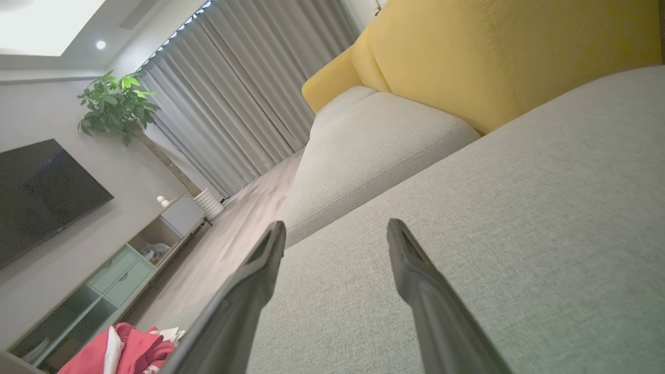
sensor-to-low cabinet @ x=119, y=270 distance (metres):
1.9
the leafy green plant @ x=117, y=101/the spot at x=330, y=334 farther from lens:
leafy green plant @ x=117, y=101
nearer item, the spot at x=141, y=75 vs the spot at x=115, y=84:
spot at x=115, y=84
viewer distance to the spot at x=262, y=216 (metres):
2.1
